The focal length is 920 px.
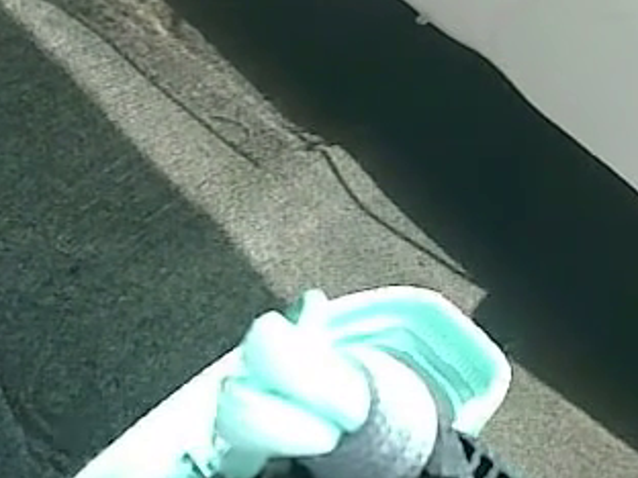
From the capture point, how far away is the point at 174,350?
393 millimetres

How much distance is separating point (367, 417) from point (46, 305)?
0.307 metres

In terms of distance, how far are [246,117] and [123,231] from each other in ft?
0.285

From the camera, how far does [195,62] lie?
481mm

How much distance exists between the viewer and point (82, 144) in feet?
1.467

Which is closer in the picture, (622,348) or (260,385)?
(260,385)

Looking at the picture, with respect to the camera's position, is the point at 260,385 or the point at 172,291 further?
the point at 172,291

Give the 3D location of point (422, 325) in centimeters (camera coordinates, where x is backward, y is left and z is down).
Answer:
(-17.4, -2.0, 1.6)

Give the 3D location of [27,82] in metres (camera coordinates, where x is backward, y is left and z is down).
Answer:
(-0.463, 0.135, -0.072)

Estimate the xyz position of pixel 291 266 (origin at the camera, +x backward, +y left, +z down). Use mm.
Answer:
(-421, 12, 13)

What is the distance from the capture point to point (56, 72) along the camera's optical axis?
469 millimetres

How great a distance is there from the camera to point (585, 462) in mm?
379

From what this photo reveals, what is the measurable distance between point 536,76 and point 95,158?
0.681ft

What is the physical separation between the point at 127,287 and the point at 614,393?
21.9cm

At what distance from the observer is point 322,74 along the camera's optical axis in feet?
1.592

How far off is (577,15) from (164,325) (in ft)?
0.723

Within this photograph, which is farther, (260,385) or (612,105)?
(612,105)

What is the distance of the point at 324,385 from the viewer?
11.3 cm

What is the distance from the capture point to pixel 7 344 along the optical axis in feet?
1.274

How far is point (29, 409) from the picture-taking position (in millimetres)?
374

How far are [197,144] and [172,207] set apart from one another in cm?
3.8
